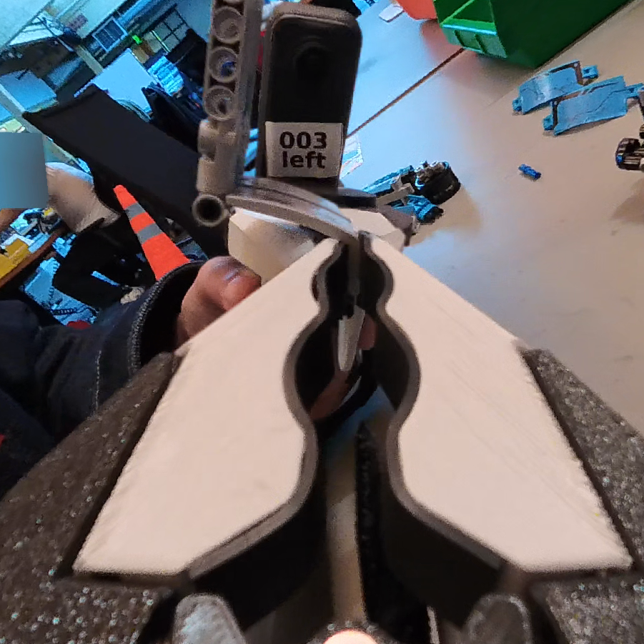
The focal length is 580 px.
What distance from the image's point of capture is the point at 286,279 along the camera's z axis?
115 mm

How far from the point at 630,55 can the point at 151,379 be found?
466 mm

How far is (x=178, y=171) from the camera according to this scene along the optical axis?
1.390 metres

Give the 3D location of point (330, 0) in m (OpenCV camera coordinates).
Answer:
(0.062, -1.597, 2.785)

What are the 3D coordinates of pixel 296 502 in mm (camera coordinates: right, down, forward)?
(-3, 22, 72)

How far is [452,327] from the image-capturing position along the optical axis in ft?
0.326

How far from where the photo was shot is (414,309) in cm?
10.5

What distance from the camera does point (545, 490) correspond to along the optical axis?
2.81 inches

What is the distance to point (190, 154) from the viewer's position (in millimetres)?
1537

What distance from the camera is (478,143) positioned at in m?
0.481

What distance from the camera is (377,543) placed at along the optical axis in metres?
0.244

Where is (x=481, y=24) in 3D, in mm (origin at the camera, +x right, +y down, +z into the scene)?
(161, -296, 548)

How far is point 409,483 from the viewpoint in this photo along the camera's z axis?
7.3cm
